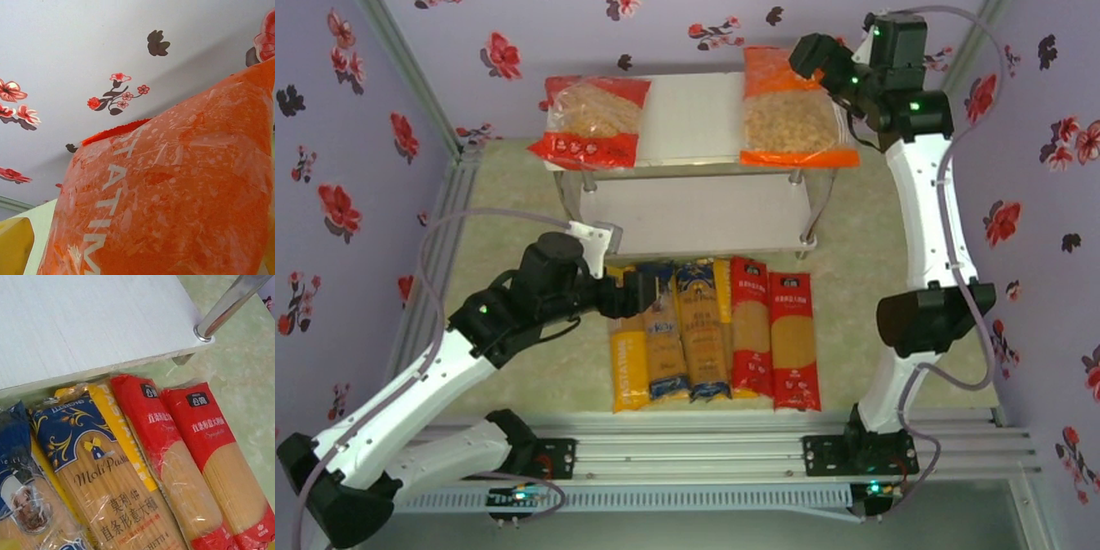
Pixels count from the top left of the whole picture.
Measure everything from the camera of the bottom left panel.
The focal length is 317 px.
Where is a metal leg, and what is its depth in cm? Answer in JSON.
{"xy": [243, 285], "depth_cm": 37.9}
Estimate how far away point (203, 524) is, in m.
0.347
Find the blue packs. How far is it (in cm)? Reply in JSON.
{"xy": [115, 511], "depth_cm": 30.6}
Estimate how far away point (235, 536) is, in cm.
39.6
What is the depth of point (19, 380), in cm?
30.2
